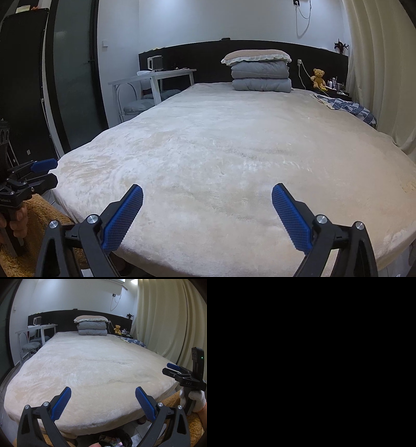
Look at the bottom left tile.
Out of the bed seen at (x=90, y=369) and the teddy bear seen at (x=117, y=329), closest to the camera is the bed.
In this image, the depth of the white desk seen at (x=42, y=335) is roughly 0.8 m.
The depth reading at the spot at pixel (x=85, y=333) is 1.4 m.
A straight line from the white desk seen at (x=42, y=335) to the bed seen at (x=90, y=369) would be 1.0 m long.
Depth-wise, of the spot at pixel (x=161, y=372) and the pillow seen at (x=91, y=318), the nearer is the spot at pixel (x=161, y=372).
